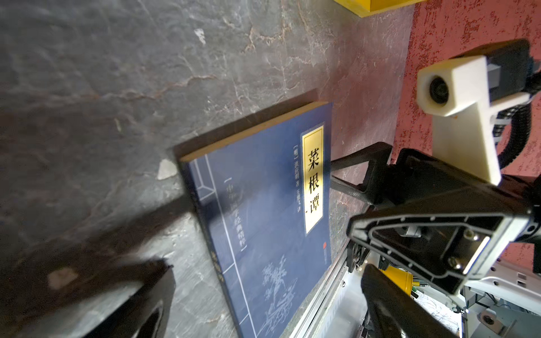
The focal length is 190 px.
Q1. The gripper tips — how far from the yellow label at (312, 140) in cm?
A1. 10.0 centimeters.

Q2. Lateral shift needed to align the end effector with the navy book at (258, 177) in cm?
A2. Left: 0.5 centimeters.

Q3. By how much should the gripper move forward to bring its tips level with the navy book in cm?
A3. 4.2 centimeters.

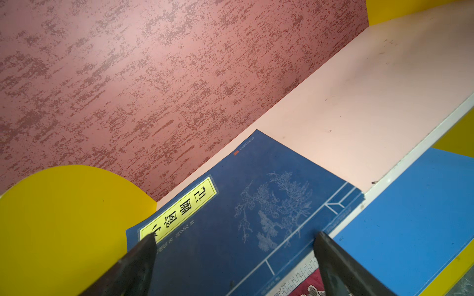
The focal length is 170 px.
Q4. The gripper tips — how far from the navy book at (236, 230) in cm?
A4. 2.6 centimeters.

Q5. Lateral shift needed to align the end effector with the yellow label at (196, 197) in cm?
A5. Left: 3.7 centimeters.

Q6. By how much should the gripper move forward to bring its tips level with the yellow label in cm?
A6. 6.6 centimeters.

